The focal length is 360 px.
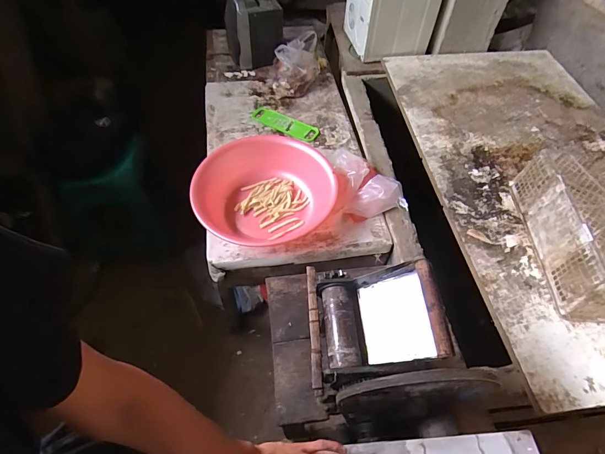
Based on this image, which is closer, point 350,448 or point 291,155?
point 350,448

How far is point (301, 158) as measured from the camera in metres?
1.126

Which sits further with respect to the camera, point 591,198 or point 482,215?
point 482,215

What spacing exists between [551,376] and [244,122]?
1.185 meters

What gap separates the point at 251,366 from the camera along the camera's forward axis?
1414mm

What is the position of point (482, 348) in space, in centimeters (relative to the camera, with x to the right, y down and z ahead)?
(49.0, 33.0, 97.8)

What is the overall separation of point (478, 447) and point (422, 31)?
1496mm

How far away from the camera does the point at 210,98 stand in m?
1.419

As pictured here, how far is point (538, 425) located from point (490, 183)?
68.9 centimetres

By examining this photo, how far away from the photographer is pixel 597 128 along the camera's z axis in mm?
1329

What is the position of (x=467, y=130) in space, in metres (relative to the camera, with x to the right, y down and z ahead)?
(0.598, -0.348, 1.304)

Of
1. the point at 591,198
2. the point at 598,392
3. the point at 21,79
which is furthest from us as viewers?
the point at 21,79

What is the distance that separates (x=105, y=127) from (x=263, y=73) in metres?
0.653

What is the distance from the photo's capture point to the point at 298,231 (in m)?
1.052

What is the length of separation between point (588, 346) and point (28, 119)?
187.5 centimetres

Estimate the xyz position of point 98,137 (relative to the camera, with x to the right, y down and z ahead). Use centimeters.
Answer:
(-75.4, -33.2, 133.3)

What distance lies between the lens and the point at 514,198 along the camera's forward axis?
1119 mm

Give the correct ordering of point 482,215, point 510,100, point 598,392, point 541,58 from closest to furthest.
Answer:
point 598,392, point 482,215, point 510,100, point 541,58

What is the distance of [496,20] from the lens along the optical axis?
153.4cm

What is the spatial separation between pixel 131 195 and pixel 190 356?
2.248 ft

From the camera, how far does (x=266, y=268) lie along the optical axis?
1044mm

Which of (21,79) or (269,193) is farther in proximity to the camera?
(21,79)

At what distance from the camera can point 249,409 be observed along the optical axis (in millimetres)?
1327
